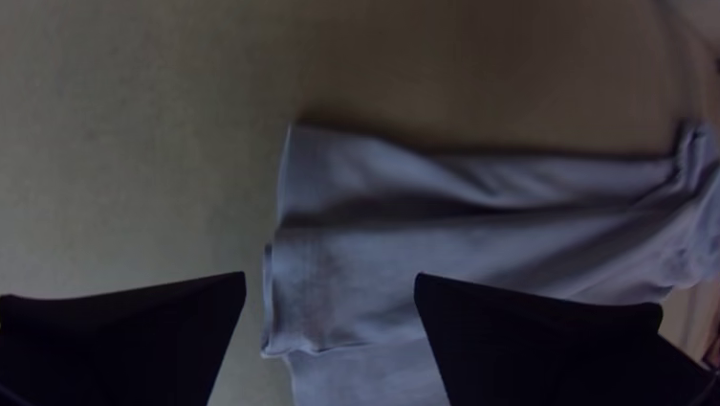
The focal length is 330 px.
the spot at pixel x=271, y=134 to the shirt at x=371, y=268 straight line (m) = 0.084
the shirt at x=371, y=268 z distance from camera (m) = 0.164
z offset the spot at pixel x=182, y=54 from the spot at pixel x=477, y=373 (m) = 0.073
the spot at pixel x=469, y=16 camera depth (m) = 0.186
